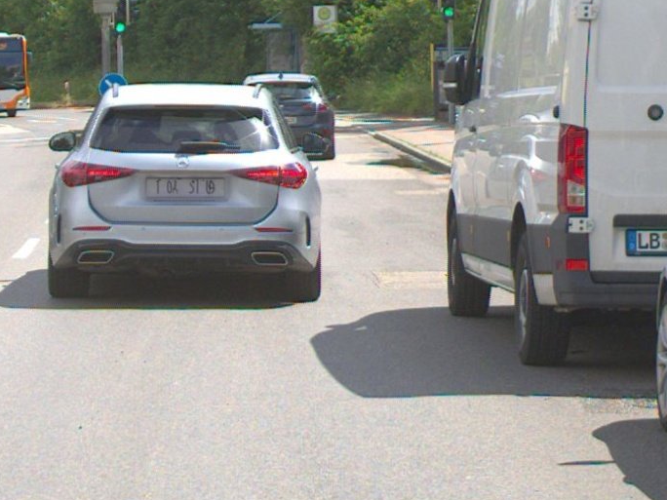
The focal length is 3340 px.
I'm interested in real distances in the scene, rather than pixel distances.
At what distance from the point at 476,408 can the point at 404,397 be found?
0.66 metres

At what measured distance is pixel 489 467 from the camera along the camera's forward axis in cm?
1304

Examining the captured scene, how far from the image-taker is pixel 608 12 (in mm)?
16190

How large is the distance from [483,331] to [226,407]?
485 centimetres

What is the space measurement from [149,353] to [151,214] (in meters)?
3.08

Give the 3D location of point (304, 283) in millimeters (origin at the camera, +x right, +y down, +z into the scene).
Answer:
(-182, 204, 21012)

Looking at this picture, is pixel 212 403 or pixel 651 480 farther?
pixel 212 403

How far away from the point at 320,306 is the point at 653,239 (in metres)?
5.55

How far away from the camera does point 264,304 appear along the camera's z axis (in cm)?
2166

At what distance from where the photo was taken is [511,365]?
17392mm

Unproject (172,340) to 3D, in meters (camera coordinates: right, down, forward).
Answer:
(-0.90, 0.50, 18.54)

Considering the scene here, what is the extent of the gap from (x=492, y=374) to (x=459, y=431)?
2505 mm

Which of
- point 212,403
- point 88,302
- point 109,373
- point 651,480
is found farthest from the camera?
point 88,302

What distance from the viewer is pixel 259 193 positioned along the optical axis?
68.6ft

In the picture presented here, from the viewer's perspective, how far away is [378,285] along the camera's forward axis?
2383 cm

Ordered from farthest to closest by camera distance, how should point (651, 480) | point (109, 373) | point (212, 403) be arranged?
1. point (109, 373)
2. point (212, 403)
3. point (651, 480)

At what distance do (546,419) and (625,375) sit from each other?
2175 millimetres

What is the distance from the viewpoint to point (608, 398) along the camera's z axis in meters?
15.7

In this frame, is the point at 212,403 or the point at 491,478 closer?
the point at 491,478

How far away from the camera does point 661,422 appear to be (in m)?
14.7

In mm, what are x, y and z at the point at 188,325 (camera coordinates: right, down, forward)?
(-864, 444, 19897)

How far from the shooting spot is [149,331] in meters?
19.3
